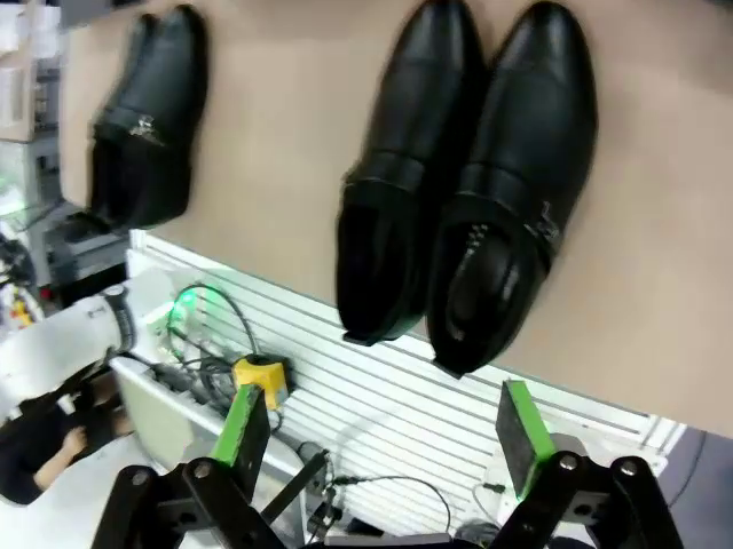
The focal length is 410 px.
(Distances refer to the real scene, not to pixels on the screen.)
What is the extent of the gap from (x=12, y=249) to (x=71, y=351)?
1.269 meters

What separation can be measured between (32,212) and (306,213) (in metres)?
1.512

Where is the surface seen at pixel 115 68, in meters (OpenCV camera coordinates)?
(-0.386, -0.328, 0.491)

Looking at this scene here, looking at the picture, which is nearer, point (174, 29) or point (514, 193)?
point (514, 193)

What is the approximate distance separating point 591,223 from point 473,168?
12.0 centimetres

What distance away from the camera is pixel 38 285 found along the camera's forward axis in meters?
1.366

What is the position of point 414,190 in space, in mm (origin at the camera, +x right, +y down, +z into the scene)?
(28, -56, 249)

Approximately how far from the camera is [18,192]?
1.194m

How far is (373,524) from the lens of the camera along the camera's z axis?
0.732 m

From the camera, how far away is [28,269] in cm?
133.3

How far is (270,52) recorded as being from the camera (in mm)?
365

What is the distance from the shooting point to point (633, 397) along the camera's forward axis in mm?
301

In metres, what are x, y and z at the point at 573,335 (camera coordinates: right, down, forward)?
(0.171, 0.045, 0.314)

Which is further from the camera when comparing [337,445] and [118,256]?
[118,256]

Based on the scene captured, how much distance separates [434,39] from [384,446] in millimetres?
590

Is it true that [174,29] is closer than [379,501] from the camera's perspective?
Yes

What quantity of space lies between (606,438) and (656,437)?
0.243 feet

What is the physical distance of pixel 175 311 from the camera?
2.459 feet

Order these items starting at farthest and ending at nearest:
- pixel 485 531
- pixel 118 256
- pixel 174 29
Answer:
1. pixel 118 256
2. pixel 485 531
3. pixel 174 29

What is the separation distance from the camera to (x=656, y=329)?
27.7cm

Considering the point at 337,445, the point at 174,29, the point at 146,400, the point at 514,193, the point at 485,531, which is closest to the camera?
the point at 514,193

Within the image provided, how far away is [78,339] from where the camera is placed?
57.9cm

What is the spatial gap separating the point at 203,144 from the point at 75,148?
15.75 inches
